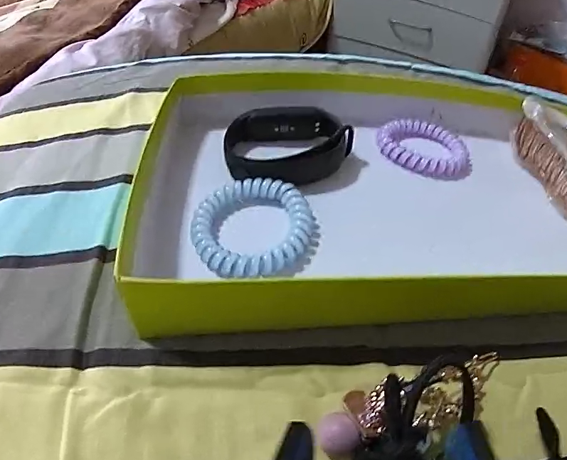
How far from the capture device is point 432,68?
338 millimetres

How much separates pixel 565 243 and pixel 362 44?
0.90 meters

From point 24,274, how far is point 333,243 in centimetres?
14.3

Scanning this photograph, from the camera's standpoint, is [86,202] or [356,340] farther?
[86,202]

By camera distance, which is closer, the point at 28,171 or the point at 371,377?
the point at 371,377

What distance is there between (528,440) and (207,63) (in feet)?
1.05

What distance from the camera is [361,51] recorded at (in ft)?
3.23

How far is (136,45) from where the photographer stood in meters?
0.53

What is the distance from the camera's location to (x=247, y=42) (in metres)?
0.80

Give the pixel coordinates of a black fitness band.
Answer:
(285, 145)

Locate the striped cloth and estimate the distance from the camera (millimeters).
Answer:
(32, 399), 136 millimeters

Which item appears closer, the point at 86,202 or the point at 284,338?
the point at 284,338

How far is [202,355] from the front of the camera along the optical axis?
5.93 inches

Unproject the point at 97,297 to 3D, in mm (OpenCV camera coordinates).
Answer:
(-77, 24, 168)

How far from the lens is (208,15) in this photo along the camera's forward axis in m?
0.72

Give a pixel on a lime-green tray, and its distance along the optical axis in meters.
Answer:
(390,301), 0.146 meters

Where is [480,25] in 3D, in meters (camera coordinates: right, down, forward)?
(0.387, -0.464, 0.808)

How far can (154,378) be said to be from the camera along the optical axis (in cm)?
14.4

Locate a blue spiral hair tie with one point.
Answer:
(253, 230)

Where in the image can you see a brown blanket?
[32,2]

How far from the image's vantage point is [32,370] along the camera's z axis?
144 mm

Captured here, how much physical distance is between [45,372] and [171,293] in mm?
66
